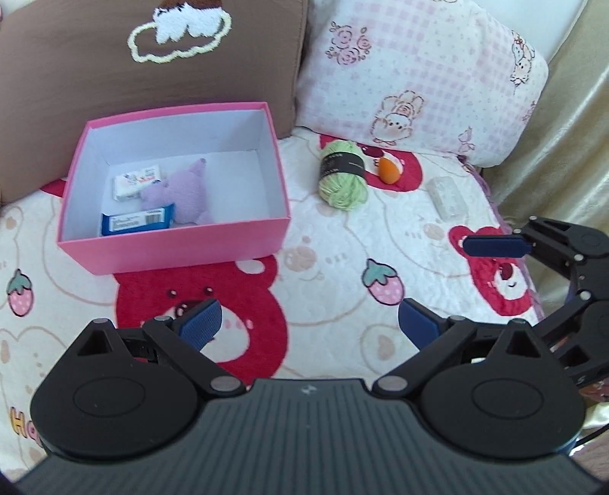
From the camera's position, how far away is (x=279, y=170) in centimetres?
34.3

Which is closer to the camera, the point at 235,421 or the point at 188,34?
the point at 235,421

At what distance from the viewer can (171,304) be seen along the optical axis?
1.076 feet

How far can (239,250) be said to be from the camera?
0.353 meters

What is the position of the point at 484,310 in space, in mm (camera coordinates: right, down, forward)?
(317, 136, 422)

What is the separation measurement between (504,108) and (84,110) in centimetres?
83.9

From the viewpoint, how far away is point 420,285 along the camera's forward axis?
42.6 centimetres

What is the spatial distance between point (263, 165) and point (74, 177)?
28.6 cm

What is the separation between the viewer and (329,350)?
34.7 centimetres

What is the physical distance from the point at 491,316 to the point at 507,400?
1.586 ft

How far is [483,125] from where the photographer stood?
545 millimetres

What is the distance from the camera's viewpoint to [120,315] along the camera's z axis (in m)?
0.301

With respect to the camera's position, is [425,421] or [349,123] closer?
[425,421]

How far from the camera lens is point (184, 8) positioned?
26.8 centimetres

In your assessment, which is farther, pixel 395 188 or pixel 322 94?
pixel 395 188

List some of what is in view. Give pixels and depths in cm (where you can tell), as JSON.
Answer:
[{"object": "brown pillow", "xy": [76, 84]}, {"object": "blanket", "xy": [324, 267], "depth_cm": 41.0}]

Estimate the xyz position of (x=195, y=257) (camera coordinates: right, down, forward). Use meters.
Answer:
(-0.142, 0.030, 0.341)

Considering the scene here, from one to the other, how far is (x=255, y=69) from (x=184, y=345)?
40.4 centimetres
